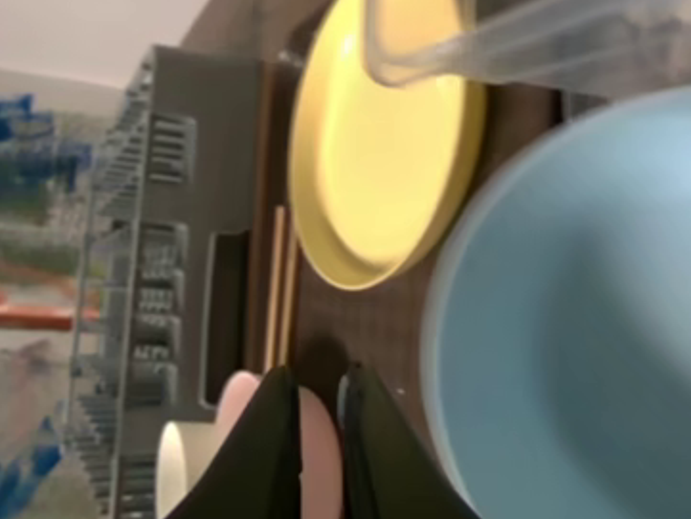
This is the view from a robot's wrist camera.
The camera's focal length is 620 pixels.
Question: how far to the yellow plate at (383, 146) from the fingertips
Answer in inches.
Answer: 10.4 inches

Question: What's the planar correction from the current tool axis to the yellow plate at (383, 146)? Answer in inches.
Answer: right 1.6 inches; down 2.1 inches

